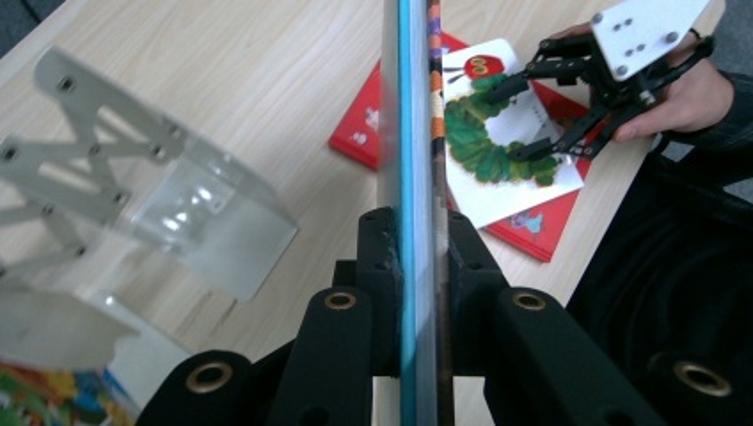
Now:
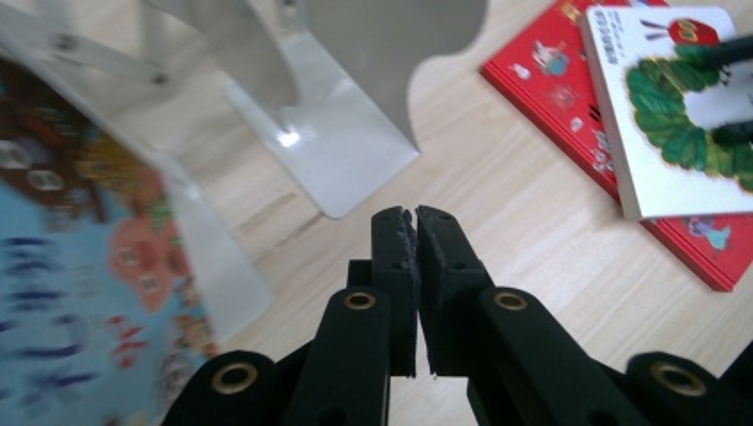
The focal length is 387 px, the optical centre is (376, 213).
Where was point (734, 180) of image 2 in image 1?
[531, 180]
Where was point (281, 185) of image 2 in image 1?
[199, 288]
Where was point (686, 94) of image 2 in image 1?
[486, 121]
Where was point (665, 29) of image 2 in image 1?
[461, 70]
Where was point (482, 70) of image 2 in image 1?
[330, 144]
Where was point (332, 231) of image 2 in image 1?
[248, 311]
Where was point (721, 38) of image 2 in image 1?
[505, 64]
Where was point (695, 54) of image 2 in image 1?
[487, 84]
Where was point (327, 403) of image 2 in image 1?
on the gripper
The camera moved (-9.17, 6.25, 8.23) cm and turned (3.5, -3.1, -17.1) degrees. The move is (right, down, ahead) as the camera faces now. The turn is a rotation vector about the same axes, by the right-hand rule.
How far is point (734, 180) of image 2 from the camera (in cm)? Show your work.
Match in image 1: (531, 180)
Lens distortion: small
Without the rotation = (531, 180) rotated by (-3.5, 3.1, 17.1) degrees = (555, 254)
Parallax in x = 555 − 734 = -179 px
Pixels from centre = 555 − 376 = 179 px
Depth = (focal length × move right − pixels from centre × move ahead) ÷ parallax = (387 × (-9.17) − 179 × 8.23) ÷ (-179) = (-3548.79 − 1473.17) ÷ (-179) = -5021.96 ÷ (-179) = 28.1 cm
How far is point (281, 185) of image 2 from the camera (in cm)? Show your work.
Match in image 1: (199, 288)
Lens distortion: small
Without the rotation = (199, 288) rotated by (-3.5, 3.1, 17.1) degrees = (205, 259)
Parallax in x = 205 − 281 = -76 px
Pixels from centre = 205 − 376 = -171 px
Depth = (focal length × move right − pixels from centre × move ahead) ÷ parallax = (387 × (-9.17) − (-171) × 8.23) ÷ (-76) = (-3548.79 − (-1407.33)) ÷ (-76) = -2141.46 ÷ (-76) = 28.2 cm
